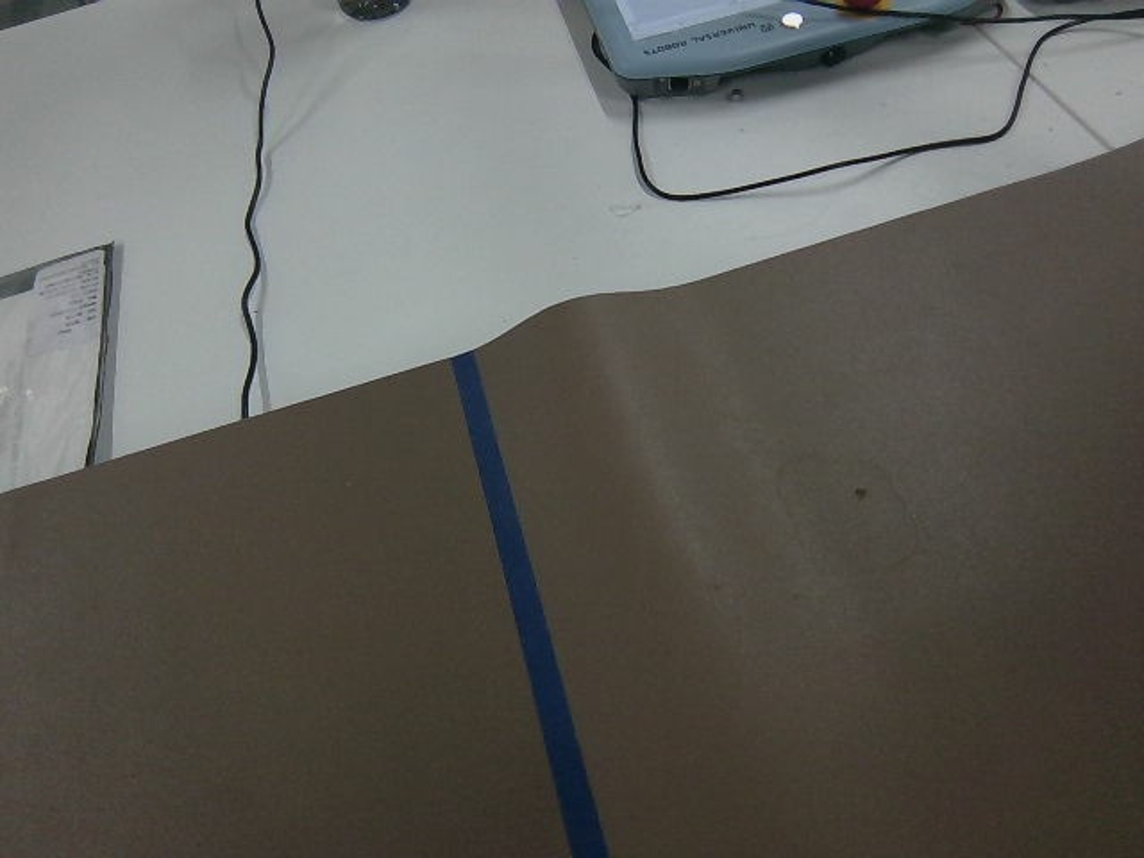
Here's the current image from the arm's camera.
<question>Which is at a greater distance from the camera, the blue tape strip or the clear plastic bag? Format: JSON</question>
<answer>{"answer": "clear plastic bag"}</answer>
